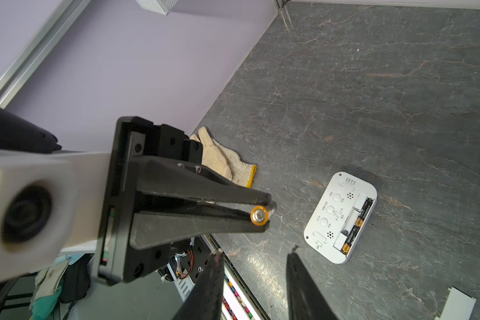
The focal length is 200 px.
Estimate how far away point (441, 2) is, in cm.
43.1
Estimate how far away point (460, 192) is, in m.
0.31
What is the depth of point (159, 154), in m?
0.14
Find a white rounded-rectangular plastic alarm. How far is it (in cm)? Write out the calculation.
Location: (339, 218)
Edge pixels: (321, 254), (360, 179)
Apparent size = sqrt((360 - 321)**2 + (254 - 179)**2) = 85 px
Real size ~ 13.6 cm
Distance from the camera = focal length * real size / apparent size = 200 * 13.6 / 85 = 32.0 cm
